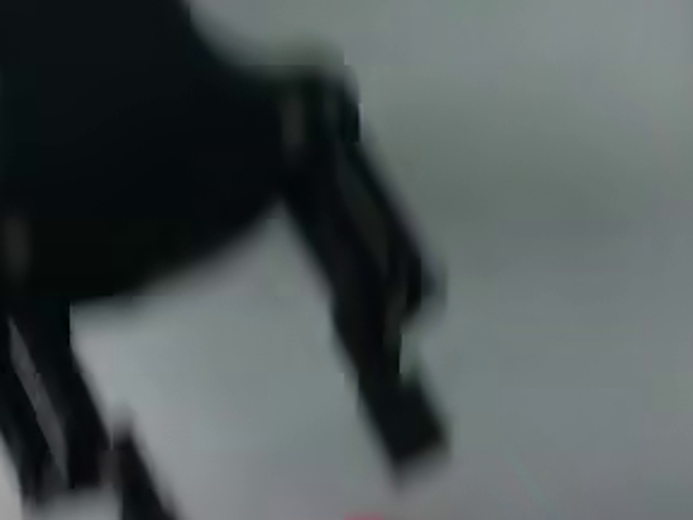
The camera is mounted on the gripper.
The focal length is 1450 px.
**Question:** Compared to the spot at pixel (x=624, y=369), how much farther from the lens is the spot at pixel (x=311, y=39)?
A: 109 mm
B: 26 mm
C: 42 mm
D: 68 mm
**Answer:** D: 68 mm

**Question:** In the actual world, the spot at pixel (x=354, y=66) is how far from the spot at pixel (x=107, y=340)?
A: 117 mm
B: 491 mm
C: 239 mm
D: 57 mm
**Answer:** A: 117 mm

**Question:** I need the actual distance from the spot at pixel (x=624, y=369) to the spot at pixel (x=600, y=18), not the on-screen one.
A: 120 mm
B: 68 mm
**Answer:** A: 120 mm

